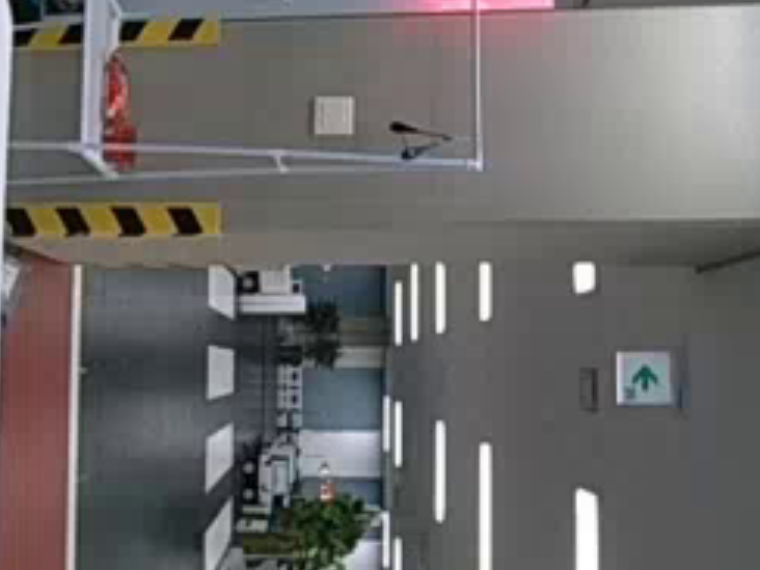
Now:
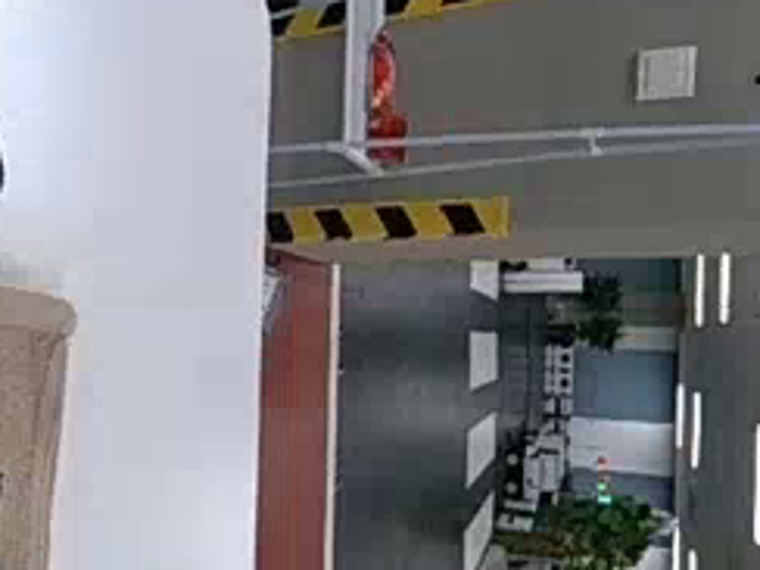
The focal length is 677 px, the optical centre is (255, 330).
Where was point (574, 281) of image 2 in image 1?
[298, 304]
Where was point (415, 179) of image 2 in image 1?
[145, 183]
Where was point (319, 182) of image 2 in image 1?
[61, 181]
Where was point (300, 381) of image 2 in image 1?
[42, 375]
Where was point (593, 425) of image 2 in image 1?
[319, 436]
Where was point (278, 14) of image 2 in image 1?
[23, 25]
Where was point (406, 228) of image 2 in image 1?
[138, 227]
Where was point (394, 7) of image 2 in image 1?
[127, 36]
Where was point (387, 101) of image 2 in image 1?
[120, 113]
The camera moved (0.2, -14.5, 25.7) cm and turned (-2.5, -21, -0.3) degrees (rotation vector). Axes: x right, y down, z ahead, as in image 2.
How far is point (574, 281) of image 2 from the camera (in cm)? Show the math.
In image 1: (298, 304)
Lens distortion: small
With the camera's turn undone = (298, 304) rotated by (2.5, 21, 0.3) degrees = (566, 271)
Shift in y = 271 - 281 = -10 px
Pixels from centre = 271 - 330 = -59 px
Depth = (focal length · move down - pixels from centre · move ahead) / shift = (677 · (-14.5) - (-59) · 25.7) / (-10) = (-9816.5 - (-1516.3)) / (-10) = -8300.2 / (-10) = 830.0 cm
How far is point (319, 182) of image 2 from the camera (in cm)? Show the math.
In image 1: (61, 181)
Lens distortion: small
With the camera's turn undone = (61, 181) rotated by (2.5, 21, 0.3) degrees = (315, 155)
Shift in y = 155 - 182 = -27 px
Pixels from centre = 155 - 330 = -175 px
Depth = (focal length · move down - pixels from centre · move ahead) / shift = (677 · (-14.5) - (-175) · 25.7) / (-27) = (-9816.5 - (-4497.5)) / (-27) = -5319 / (-27) = 197.0 cm
